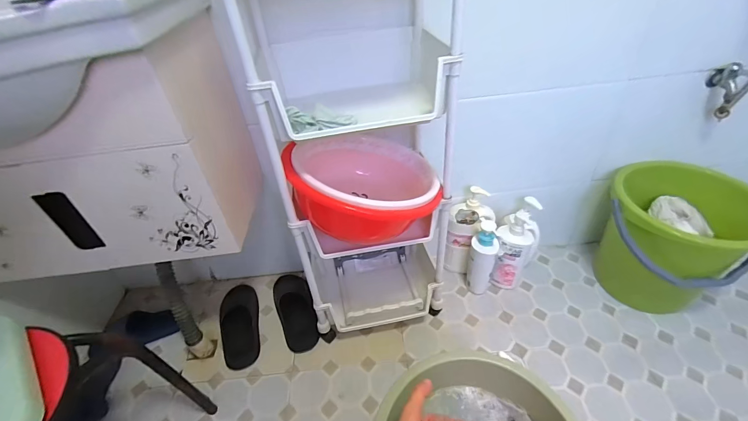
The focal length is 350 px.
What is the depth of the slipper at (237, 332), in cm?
98.5
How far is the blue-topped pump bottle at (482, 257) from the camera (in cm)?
98.0
